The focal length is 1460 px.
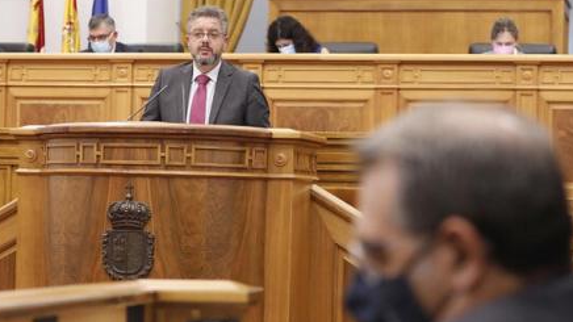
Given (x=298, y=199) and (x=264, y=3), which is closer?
(x=298, y=199)

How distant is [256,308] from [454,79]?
340 cm

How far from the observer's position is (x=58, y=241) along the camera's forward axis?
549cm

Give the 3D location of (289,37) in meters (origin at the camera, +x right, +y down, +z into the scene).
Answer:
(0.02, -0.79, 9.31)

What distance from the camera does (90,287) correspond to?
144 inches

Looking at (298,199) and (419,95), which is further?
(419,95)

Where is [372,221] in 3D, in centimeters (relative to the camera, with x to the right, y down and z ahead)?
(9, 6, 148)

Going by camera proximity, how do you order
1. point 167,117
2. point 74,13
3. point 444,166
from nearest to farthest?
1. point 444,166
2. point 167,117
3. point 74,13

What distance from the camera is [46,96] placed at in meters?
9.10

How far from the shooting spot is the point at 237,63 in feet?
28.8

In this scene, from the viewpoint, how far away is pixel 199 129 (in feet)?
17.9

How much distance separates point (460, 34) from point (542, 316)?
1057 cm

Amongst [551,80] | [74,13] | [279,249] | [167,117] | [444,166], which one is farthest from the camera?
[74,13]

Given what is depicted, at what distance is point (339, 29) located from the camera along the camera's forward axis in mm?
12047

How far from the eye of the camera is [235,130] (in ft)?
18.0

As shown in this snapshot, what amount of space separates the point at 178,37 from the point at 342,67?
5069 mm

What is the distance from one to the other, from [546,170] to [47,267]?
4.29m

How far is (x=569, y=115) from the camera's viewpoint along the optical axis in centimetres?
833

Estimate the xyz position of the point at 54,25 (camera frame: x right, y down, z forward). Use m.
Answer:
(-2.08, -1.21, 13.06)

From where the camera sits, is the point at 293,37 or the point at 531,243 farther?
the point at 293,37

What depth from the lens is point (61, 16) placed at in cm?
1303

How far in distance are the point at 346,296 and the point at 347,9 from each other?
418 inches

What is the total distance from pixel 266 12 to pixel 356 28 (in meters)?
2.34
